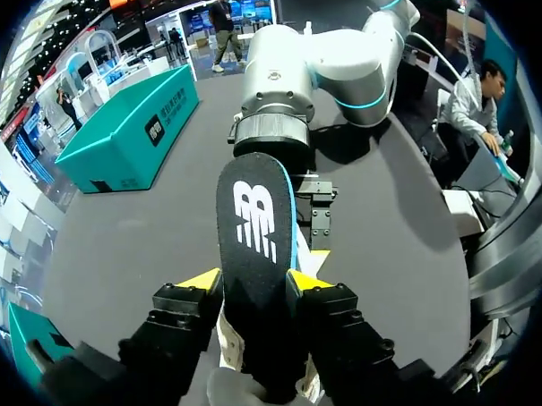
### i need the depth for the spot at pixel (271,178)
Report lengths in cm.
about 11.8 centimeters

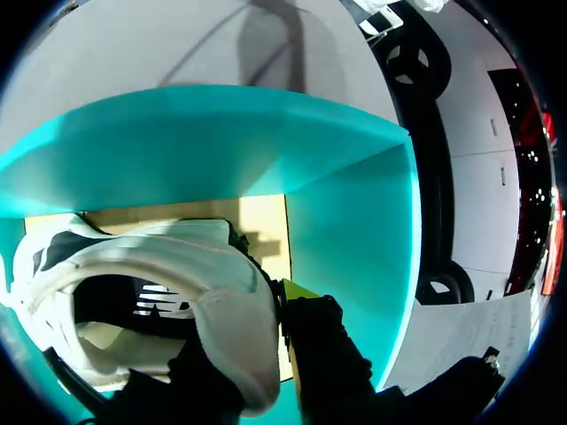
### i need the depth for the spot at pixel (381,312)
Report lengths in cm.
about 8.3 centimeters

